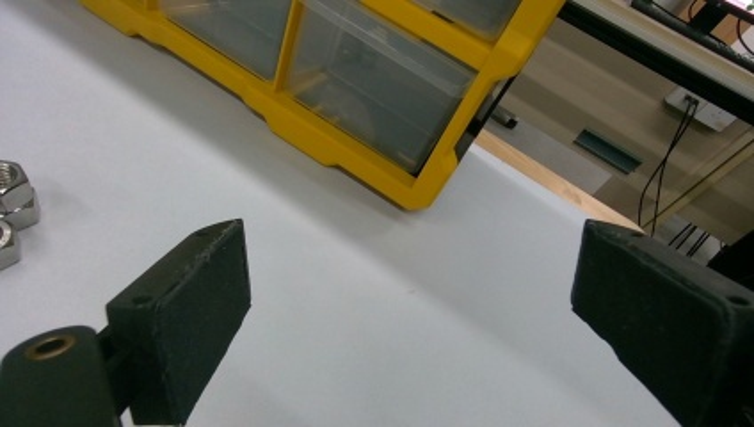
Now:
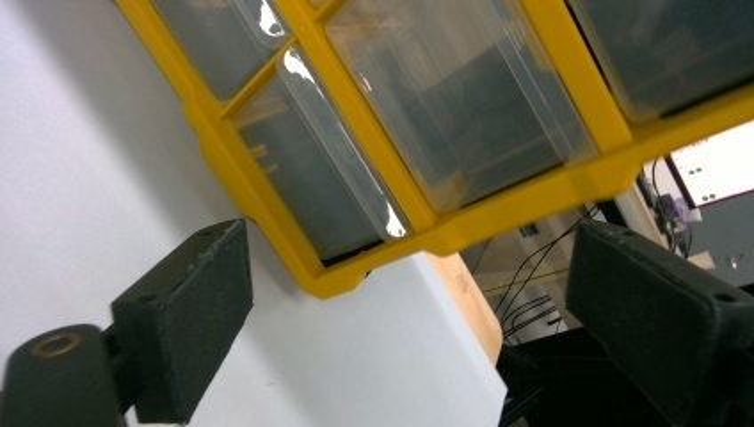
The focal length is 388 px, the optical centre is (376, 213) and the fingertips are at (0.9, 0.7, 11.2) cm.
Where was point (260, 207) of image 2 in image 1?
[344, 150]
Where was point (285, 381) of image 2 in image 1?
[424, 289]
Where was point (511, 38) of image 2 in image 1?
out of view
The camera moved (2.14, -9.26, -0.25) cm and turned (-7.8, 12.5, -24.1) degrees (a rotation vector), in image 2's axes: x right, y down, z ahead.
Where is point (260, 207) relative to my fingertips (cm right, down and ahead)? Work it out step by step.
Same point in image 1: (344, 150)
Lens distortion: small
Without the rotation = (344, 150) rotated by (7.8, -12.5, 24.1) degrees = (298, 66)
Parallax in y = 66 - 207 = -141 px
Pixels from centre = 66 - 213 = -147 px
Depth = (focal length * move down - pixels from centre * move ahead) / parallax = (388 * (-9.26) - (-147) * (-0.25)) / (-141) = (-3592.88 - 36.75) / (-141) = -3629.63 / (-141) = 25.7 cm
Right of the camera = (x - centre x) * depth / focal length = (260 - 376) * 25.7 / 388 = -7.7 cm
Down from the camera = (y - centre y) * depth / focal length = (207 - 213) * 25.7 / 388 = -0.4 cm
Offset = (right, down, depth) - fingertips = (-7.7, -0.4, 25.7) - (0.9, 0.7, 11.2) = (-8.6, -1.1, 14.5) cm
Would closing now pinch that exact spot? no
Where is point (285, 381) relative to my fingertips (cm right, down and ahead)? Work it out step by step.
Same point in image 1: (424, 289)
Lens distortion: small
Without the rotation = (424, 289) rotated by (7.8, -12.5, 24.1) degrees = (317, 232)
Parallax in y = 232 - 381 = -149 px
Pixels from centre = 232 - 213 = 19 px
Depth = (focal length * move down - pixels from centre * move ahead) / parallax = (388 * (-9.26) - 19 * (-0.25)) / (-149) = (-3592.88 - (-4.75)) / (-149) = -3588.13 / (-149) = 24.1 cm
Right of the camera = (x - centre x) * depth / focal length = (285 - 376) * 24.1 / 388 = -5.7 cm
Down from the camera = (y - centre y) * depth / focal length = (381 - 213) * 24.1 / 388 = 10.4 cm
Offset = (right, down, depth) - fingertips = (-5.7, 10.4, 24.1) - (0.9, 0.7, 11.2) = (-6.6, 9.7, 12.9) cm
Would closing now pinch that exact spot? no
